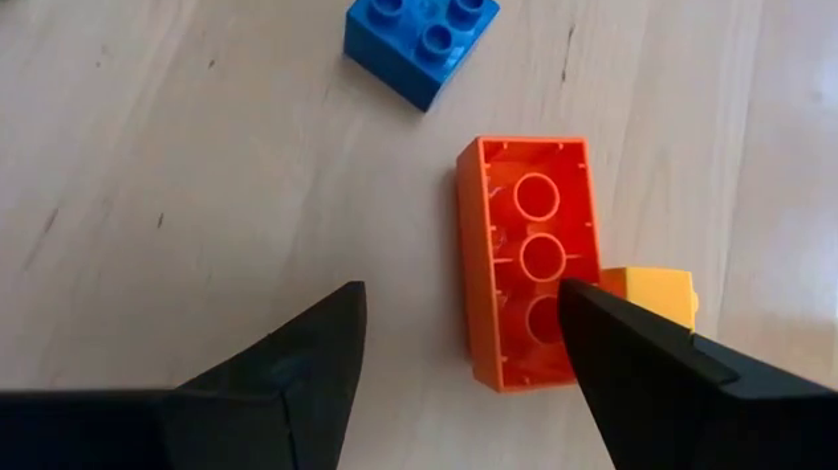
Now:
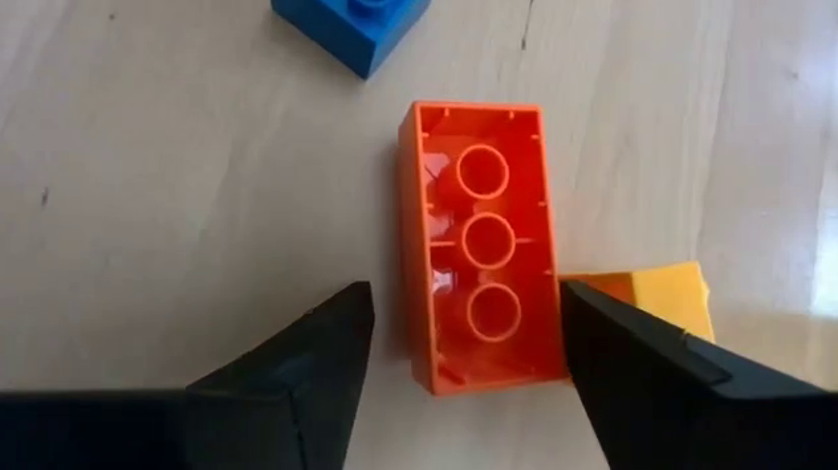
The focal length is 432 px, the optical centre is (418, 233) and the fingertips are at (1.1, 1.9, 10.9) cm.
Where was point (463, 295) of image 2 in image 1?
[522, 306]
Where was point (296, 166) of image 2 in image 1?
[367, 191]
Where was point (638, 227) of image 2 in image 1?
[673, 242]
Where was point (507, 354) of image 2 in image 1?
[558, 357]
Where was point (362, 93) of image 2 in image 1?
[422, 125]
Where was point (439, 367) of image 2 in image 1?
[503, 369]
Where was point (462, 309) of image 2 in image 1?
[521, 317]
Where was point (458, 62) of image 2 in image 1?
[506, 94]
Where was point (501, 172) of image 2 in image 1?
[553, 197]
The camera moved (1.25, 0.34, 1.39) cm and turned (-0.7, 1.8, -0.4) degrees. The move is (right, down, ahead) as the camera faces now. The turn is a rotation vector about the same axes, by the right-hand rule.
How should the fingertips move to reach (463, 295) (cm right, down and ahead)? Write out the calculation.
Match in image 1: (522, 306)
Lens distortion: small
Corrected for the turn = (522, 306) rotated by (0.7, -1.8, 0.4) degrees = (507, 301)
Parallax in x = 507 - 463 = 44 px
Pixels from centre = 507 - 418 = 89 px
Depth = (focal length × move right - pixels from centre × move ahead) / parallax = (432 × 1.25 - 89 × 1.39) / 44 = (540 - 123.71) / 44 = 416.29 / 44 = 9.5 cm
Right of the camera = (x - centre x) × depth / focal length = (463 - 418) × 9.5 / 432 = 1.0 cm
Down from the camera = (y - centre y) × depth / focal length = (295 - 233) × 9.5 / 432 = 1.4 cm
From the fingertips = (right, down, depth) - fingertips = (1.0, 1.4, 9.5) - (1.1, 1.9, 10.9) = (-0.1, -0.5, -1.4) cm
Would the fingertips close on that exact spot? yes
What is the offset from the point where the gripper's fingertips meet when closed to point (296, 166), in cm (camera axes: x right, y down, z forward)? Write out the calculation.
Match in image 1: (367, 191)
Lens distortion: small
Corrected for the turn = (367, 191) rotated by (0.7, -1.8, 0.4) degrees = (353, 185)
Parallax in x = 353 - 296 = 57 px
Pixels from centre = 353 - 418 = -65 px
Depth = (focal length × move right - pixels from centre × move ahead) / parallax = (432 × 1.25 - (-65) × 1.39) / 57 = (540 - (-90.35)) / 57 = 630.35 / 57 = 11.1 cm
Right of the camera = (x - centre x) × depth / focal length = (296 - 418) × 11.1 / 432 = -3.1 cm
Down from the camera = (y - centre y) × depth / focal length = (166 - 233) × 11.1 / 432 = -1.7 cm
From the fingertips = (right, down, depth) - fingertips = (-3.1, -1.7, 11.1) - (1.1, 1.9, 10.9) = (-4.2, -3.6, 0.2) cm
Would the fingertips close on that exact spot? no
